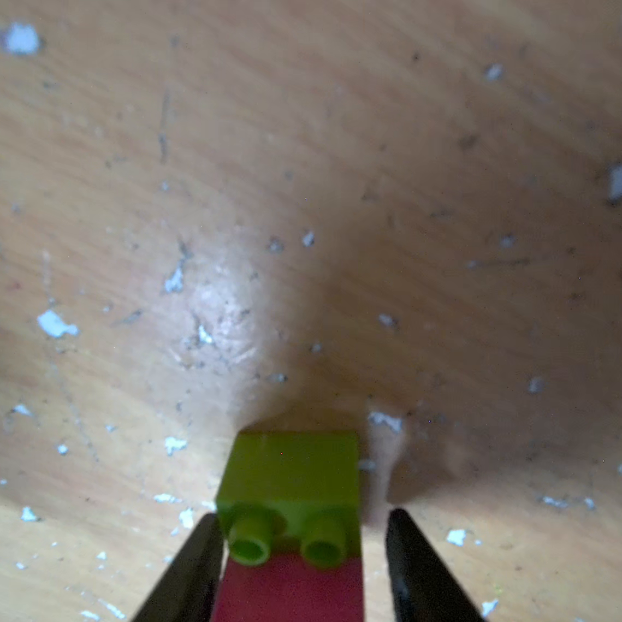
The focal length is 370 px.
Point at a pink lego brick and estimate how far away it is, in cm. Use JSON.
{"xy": [286, 606], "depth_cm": 7.3}
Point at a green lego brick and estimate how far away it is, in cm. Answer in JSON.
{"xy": [290, 490], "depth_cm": 7.7}
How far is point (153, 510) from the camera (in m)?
0.116
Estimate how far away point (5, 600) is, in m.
0.155
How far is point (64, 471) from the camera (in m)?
0.112
